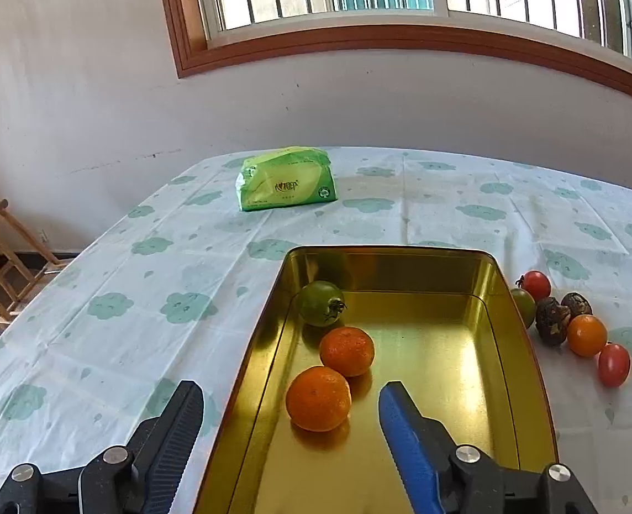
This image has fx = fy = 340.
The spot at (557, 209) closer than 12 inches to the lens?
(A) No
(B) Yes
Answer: (A)
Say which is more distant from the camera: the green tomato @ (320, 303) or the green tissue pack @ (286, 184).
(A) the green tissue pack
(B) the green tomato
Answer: (A)
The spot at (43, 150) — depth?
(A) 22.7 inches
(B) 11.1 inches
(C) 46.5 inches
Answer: (C)
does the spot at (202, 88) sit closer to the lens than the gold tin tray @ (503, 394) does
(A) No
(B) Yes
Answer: (A)
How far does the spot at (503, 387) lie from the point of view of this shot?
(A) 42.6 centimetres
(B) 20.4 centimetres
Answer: (B)
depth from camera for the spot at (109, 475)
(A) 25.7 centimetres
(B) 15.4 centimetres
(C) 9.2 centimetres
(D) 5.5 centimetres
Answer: (D)
